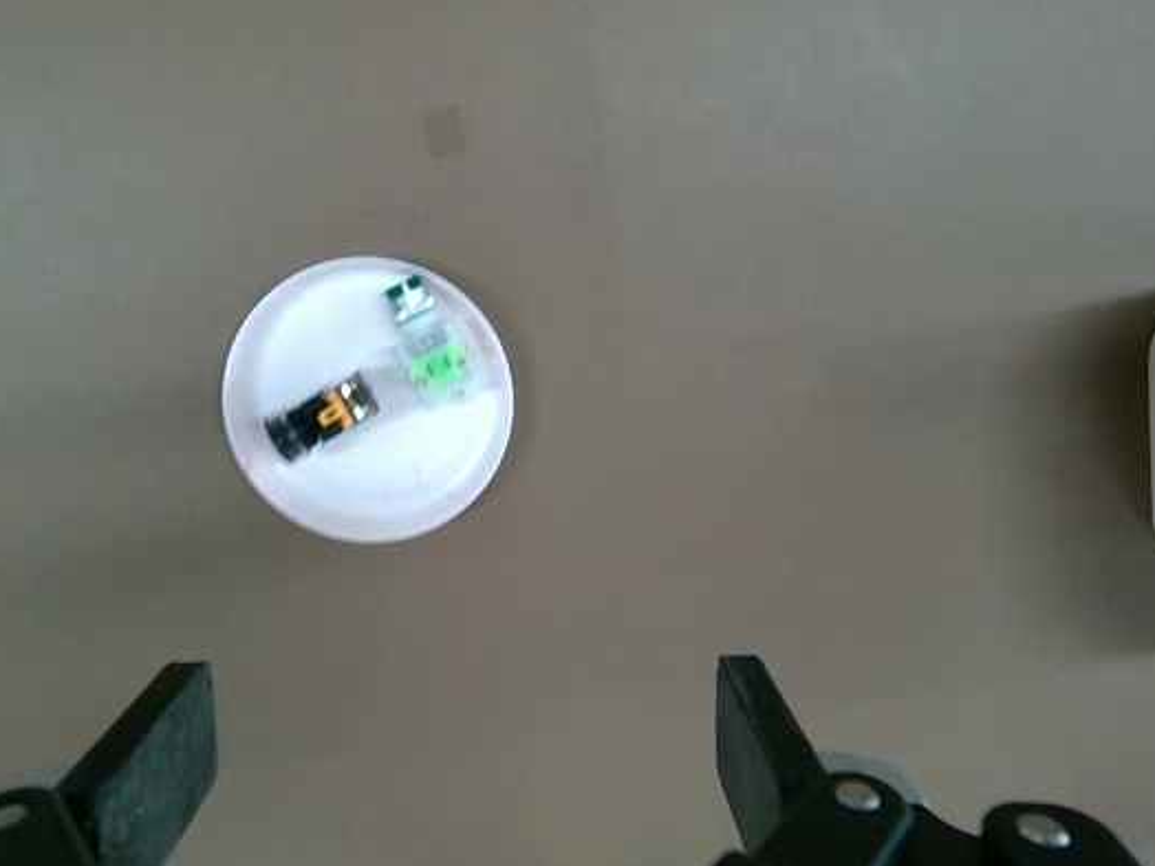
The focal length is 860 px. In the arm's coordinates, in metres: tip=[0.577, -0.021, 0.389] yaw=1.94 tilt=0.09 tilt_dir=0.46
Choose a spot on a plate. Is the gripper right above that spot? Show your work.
Plate: at (408, 468)
Going straight down, the gripper lands at: (504, 345)
Error right in the picture ≈ -0.067 m
Error up in the picture ≈ -0.080 m
Picture right, in the arm's axes = (cos(yaw), sin(yaw)) = (cos(1.94), sin(1.94)) = (-0.361, 0.933)
Picture up, in the arm's axes = (-sin(yaw), cos(yaw)) = (-0.933, -0.361)
Move = error right × picture right + error up × picture up = -0.067 × (-0.361, 0.933) + (-0.080) × (-0.933, -0.361) = (0.099, -0.034) m
Goal = tip + move = (0.577, -0.021) + (0.099, -0.034) = (0.676, -0.055) m
Length of the move = √(0.099² + (-0.034)²) = 0.105 m
Lined up (within 0.02 m)? 0.105 ≥ 0.02, so no
